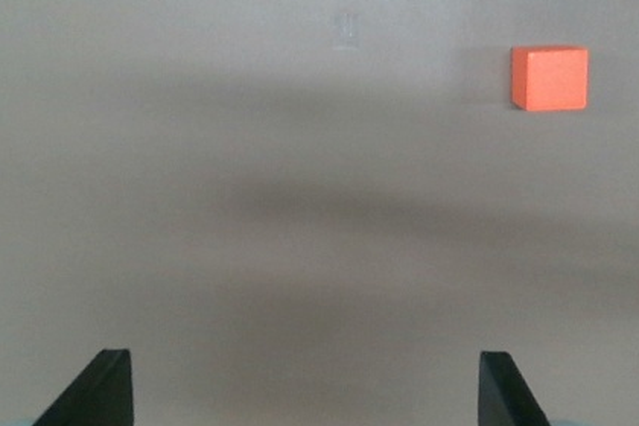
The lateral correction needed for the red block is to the right.
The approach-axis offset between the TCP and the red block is 0.329 m.
